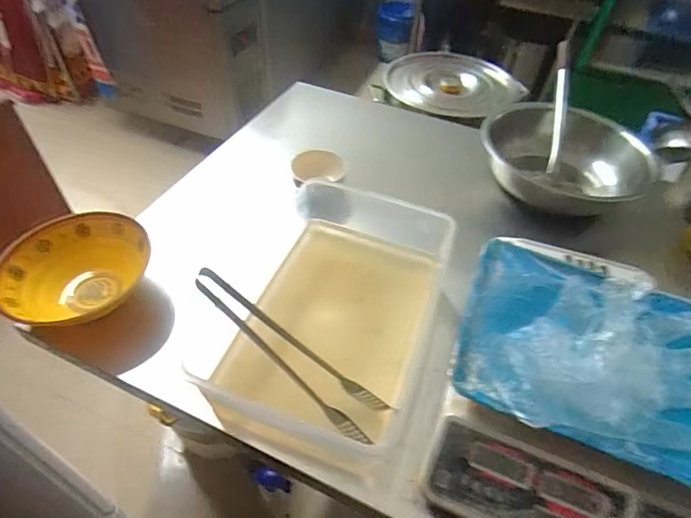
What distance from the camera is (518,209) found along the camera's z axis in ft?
2.691

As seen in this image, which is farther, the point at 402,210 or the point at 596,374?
the point at 402,210

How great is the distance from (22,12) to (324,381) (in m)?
2.487

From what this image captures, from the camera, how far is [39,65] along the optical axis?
2.168 metres

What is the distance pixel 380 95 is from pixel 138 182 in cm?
169.6

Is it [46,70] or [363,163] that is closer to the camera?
[363,163]

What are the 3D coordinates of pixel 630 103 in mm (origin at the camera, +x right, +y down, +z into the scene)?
(1335, -731, 1992)

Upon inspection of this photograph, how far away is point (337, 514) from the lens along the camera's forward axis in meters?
1.092

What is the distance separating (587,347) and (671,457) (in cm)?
11.8

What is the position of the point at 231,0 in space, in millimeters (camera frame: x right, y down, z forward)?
(-413, -936, 1522)

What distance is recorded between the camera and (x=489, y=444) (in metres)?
0.460

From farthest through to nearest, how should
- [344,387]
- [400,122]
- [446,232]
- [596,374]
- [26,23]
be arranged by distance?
[26,23] → [400,122] → [446,232] → [344,387] → [596,374]

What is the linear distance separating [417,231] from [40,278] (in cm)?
54.4

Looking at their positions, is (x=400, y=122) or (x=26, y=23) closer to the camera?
(x=400, y=122)

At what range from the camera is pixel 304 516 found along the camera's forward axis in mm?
1145

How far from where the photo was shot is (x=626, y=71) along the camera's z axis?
1947 mm

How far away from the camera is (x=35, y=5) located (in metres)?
1.921

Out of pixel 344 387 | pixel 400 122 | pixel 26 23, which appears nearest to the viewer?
pixel 344 387

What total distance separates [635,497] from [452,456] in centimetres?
17.2

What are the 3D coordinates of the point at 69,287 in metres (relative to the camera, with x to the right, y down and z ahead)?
(-0.388, 0.040, 0.610)

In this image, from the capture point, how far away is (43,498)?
0.205 m

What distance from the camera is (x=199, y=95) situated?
195.0cm

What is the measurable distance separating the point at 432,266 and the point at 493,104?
2.036 feet
